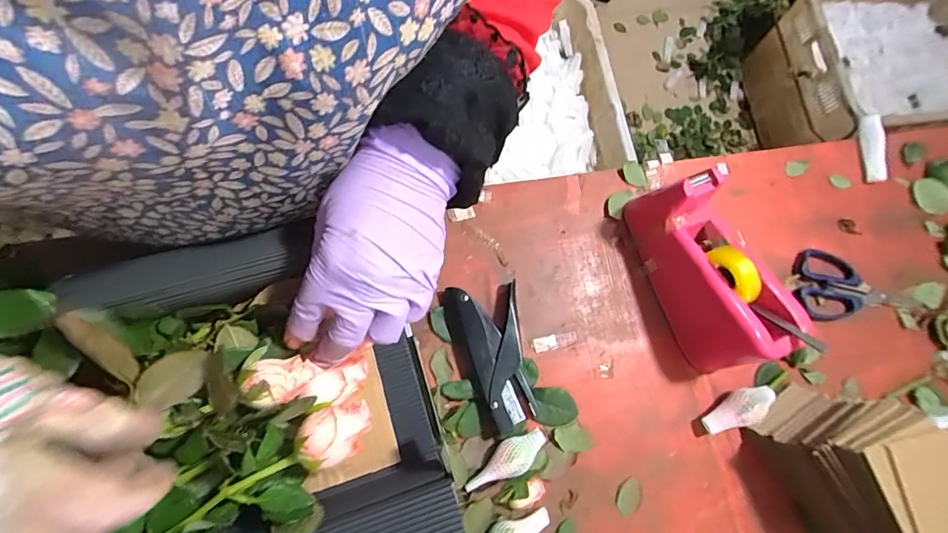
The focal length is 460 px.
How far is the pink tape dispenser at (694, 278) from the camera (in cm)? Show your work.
Edges: (670, 184), (760, 362)
True size parallel to the image plane ≈ 20.7 cm
Size in pixels = √((760 − 670)² + (362 − 184)²) = 199 px
Distance from the camera = focal length × true size / size in pixels = 460 × 20.7 / 199 = 47.8 cm
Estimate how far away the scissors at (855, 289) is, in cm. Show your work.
Edges: (808, 248), (910, 308)
True size parallel to the image plane ≈ 14.1 cm
Size in pixels = √((910 − 808)² + (308 − 248)²) = 118 px
Distance from the camera = focal length × true size / size in pixels = 460 × 14.1 / 118 = 55.0 cm
